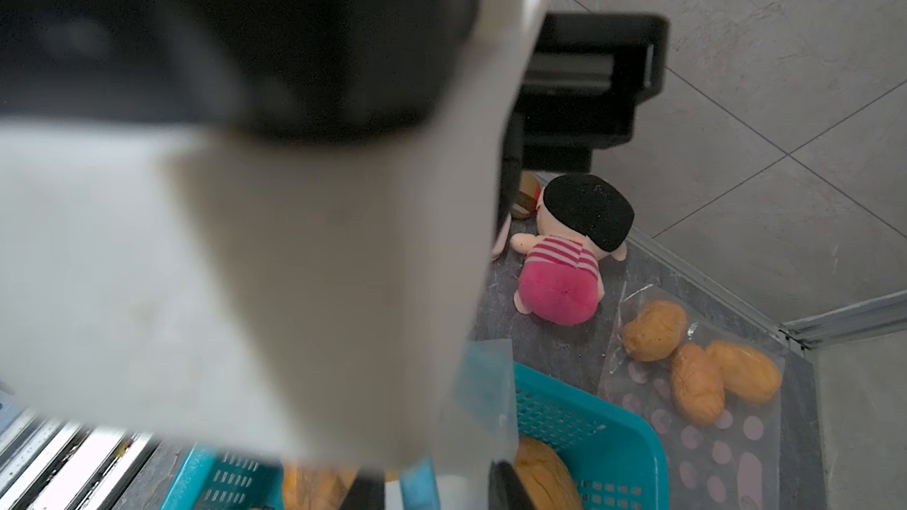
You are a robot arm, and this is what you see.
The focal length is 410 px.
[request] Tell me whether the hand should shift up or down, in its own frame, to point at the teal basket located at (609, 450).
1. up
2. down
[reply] 2. down
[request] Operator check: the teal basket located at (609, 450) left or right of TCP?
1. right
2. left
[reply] 1. right
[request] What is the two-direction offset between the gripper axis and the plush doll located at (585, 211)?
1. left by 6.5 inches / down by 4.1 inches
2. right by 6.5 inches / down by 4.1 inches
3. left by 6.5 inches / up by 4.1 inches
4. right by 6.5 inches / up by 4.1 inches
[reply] 2. right by 6.5 inches / down by 4.1 inches
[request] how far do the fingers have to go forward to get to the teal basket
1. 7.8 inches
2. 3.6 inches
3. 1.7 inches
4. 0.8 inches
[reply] 1. 7.8 inches
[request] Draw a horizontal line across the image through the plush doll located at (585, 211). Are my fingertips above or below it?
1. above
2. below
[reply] 2. below
